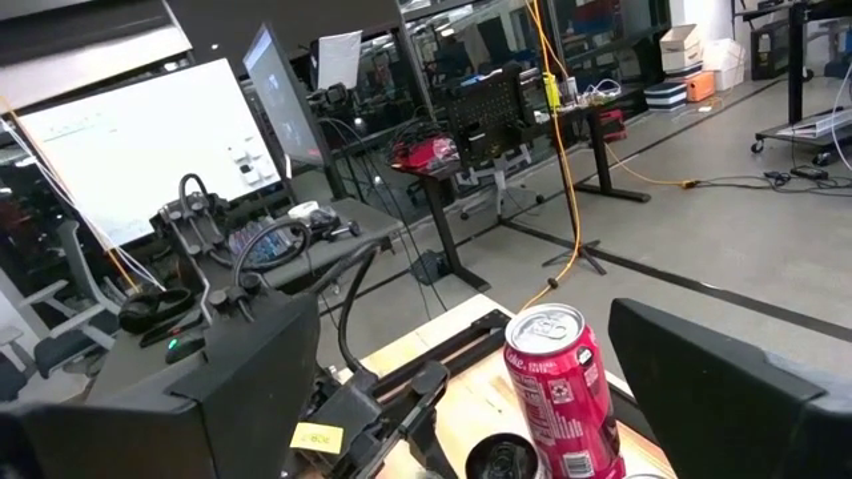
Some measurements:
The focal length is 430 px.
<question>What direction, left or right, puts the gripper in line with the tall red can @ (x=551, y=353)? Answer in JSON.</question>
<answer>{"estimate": "right"}</answer>
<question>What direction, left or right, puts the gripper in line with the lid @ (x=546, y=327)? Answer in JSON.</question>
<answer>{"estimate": "right"}</answer>
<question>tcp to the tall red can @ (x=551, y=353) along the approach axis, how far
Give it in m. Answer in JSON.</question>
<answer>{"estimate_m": 0.136}</answer>
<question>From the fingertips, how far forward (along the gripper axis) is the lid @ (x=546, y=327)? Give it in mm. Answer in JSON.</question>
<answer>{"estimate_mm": 161}</answer>
